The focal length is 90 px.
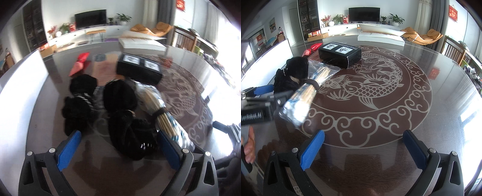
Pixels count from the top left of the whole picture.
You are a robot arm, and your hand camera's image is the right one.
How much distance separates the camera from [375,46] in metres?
0.29

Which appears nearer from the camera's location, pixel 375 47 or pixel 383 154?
pixel 383 154

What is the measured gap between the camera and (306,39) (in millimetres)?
2261

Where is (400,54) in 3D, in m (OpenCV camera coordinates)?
(0.126, -0.163, 0.260)

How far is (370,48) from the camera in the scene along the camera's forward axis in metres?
0.28

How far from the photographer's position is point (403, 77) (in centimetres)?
18.4

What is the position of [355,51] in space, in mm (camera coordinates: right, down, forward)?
(-17, -120, 188)

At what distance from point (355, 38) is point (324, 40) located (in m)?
0.17

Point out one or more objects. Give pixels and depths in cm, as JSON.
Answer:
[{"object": "black box", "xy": [340, 52], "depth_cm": 17.9}, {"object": "white carton", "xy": [381, 37], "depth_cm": 31.4}]

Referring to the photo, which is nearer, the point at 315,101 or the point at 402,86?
the point at 315,101

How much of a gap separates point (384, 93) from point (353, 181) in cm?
14.0

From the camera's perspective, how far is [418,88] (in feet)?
0.55

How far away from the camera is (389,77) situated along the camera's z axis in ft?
0.60

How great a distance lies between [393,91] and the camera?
16.0 centimetres

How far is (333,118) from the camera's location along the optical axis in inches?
5.06

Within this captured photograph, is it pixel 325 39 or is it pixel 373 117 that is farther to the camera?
pixel 325 39

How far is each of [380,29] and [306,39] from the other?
3.46m

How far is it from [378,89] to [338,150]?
117 mm
